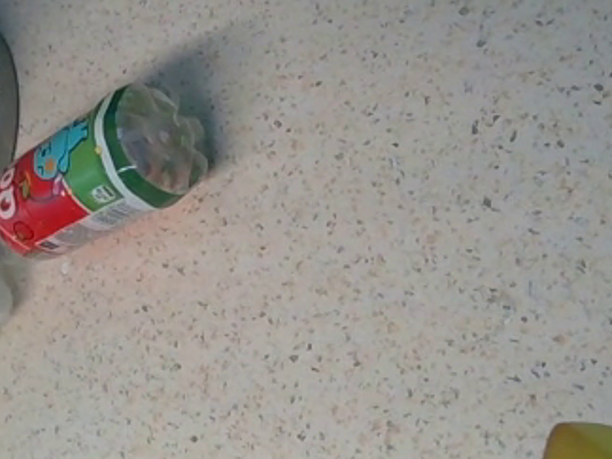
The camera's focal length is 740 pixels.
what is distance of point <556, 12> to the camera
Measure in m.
It's roughly 0.304 m from the lens.
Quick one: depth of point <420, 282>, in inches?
It's roughly 12.6 in from the lens.
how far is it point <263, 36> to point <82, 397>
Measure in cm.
I'd say 22.5 cm.
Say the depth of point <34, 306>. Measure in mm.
That's 446 mm.
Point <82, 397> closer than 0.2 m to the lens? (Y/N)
N.
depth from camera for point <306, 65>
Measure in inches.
It's roughly 14.3 in from the lens.
